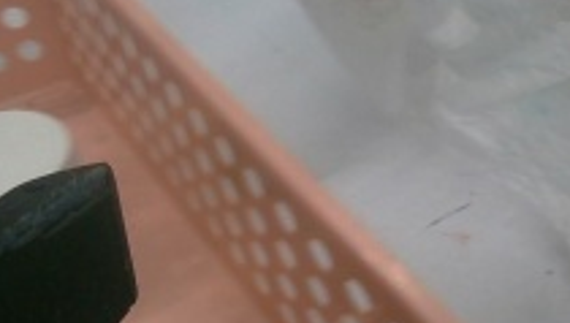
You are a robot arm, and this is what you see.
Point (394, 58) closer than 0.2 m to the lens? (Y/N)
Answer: N.
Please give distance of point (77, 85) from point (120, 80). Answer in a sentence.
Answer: That's roughly 0.07 m.
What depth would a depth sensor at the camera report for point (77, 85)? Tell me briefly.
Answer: 0.30 m.
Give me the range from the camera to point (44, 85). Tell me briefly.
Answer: About 0.30 m.
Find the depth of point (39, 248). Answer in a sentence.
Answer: Its depth is about 0.07 m.
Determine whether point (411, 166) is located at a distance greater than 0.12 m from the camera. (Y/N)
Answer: Y.
